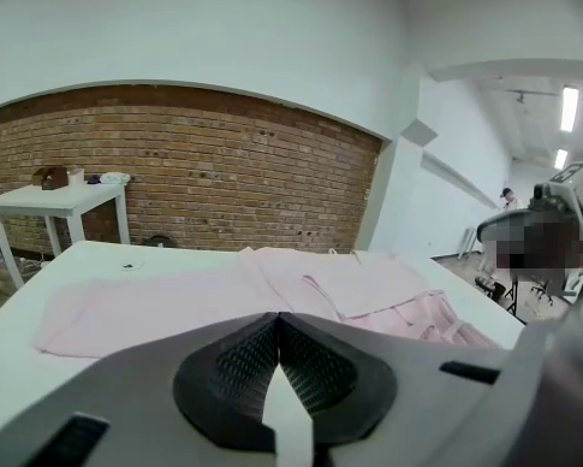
Prompt: Need to know the nearer one: the spot at (242, 236) or the spot at (418, 311).
Response: The spot at (418, 311).

Prompt: Range to the spot at (343, 171), in meters?
Response: Approx. 1.54 m.

Prompt: Depth estimate for the spot at (435, 205), please. (in meters)
Response: Approx. 2.28 m.

Prompt: distance between the spot at (343, 171) and the spot at (242, 236), in meters?
Response: Approx. 1.04 m.

Prompt: How far away from the viewer does the spot at (426, 249) sit, in meters?
Response: Approx. 2.61 m.

Prompt: I wonder if the spot at (125, 297) is further away from the camera than the spot at (382, 108). Write 1 for yes and 0 for no.
Response: 0

Prompt: Determine the distance from the spot at (435, 205) to the spot at (382, 108). (in meters)
Response: Approx. 1.76 m.

